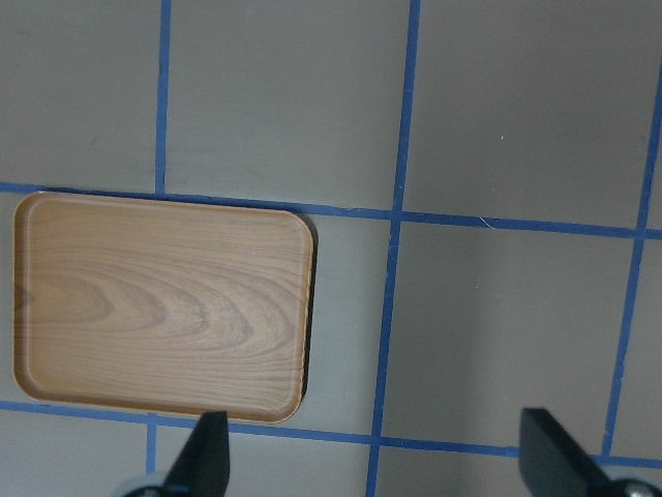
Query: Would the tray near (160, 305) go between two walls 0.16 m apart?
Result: No
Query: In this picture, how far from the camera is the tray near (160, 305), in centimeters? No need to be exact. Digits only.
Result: 50
